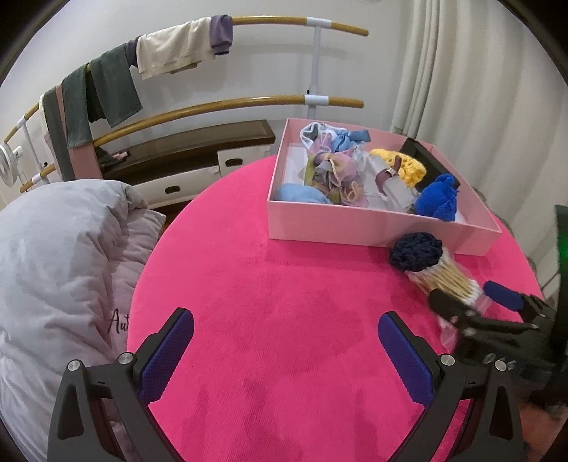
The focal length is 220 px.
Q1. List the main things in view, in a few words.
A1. pink table, box of assorted items, clothes on rails, grey bedding, curtain, drawers, gripper

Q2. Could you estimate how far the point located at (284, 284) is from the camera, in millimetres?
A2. From the viewpoint of this photo, the point located at (284, 284) is 195 millimetres away.

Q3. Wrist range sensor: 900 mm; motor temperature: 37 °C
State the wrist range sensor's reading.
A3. 900 mm

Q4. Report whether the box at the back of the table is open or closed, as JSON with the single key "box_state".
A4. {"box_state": "open"}

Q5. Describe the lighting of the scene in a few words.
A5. bright and even

